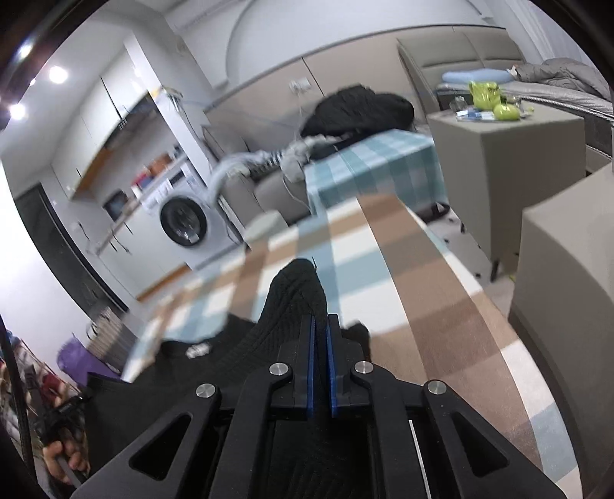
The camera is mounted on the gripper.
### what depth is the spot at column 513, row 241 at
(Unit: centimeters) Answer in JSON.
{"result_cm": 51.0}

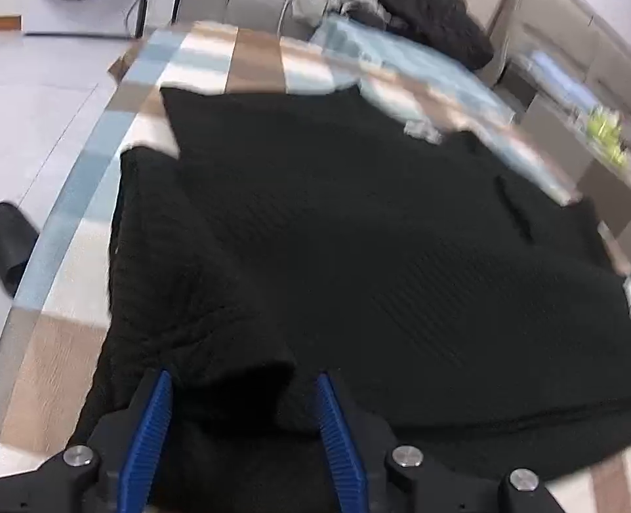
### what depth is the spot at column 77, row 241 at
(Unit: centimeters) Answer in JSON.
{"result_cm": 19.6}

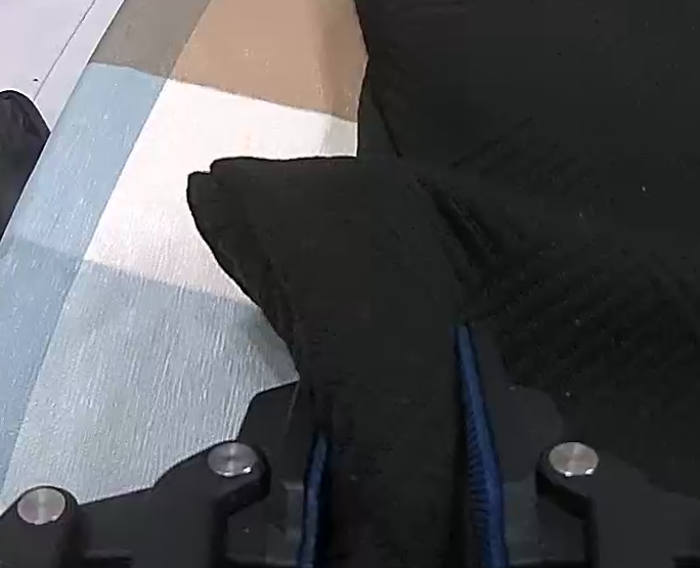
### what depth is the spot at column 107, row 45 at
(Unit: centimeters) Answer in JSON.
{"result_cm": 19.1}

